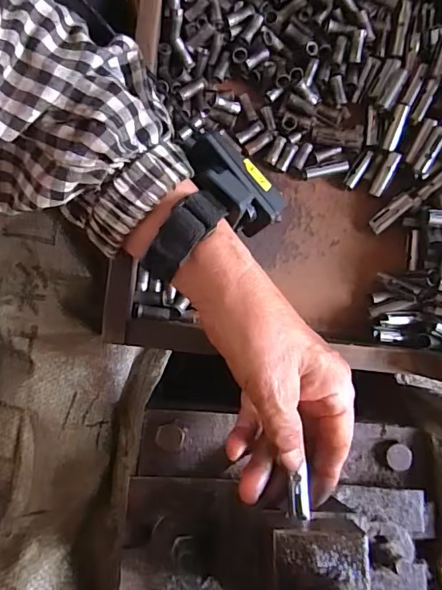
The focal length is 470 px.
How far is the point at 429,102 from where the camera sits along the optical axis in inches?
14.92

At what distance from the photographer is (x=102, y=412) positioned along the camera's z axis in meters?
0.363

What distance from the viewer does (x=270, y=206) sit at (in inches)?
11.57

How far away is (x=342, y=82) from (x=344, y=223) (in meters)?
0.117

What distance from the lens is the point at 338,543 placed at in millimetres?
265

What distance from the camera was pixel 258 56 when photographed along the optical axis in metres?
0.375

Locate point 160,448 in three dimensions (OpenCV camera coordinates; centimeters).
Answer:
(-4.5, 10.7, 34.4)

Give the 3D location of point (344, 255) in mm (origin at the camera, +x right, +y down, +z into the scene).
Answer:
(103, -36, 405)

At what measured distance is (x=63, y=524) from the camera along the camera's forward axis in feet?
1.164

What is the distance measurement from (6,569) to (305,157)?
38.6 centimetres

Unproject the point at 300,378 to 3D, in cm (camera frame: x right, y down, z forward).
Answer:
(4.3, 4.5, 27.3)

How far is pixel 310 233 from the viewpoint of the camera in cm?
40.0

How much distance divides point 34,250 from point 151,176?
16.5 cm

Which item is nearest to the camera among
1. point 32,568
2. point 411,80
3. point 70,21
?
point 70,21

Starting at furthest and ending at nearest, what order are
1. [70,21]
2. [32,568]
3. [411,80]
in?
[411,80] > [32,568] > [70,21]

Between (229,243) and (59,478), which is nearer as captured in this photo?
(229,243)

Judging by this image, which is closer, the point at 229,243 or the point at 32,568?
the point at 229,243

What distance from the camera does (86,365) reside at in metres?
0.365

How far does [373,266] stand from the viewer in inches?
15.93

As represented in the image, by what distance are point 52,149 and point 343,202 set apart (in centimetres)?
24.6

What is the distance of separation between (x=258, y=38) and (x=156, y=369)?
285 mm

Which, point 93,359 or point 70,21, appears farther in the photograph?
point 93,359

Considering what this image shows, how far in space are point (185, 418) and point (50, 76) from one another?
0.799 feet
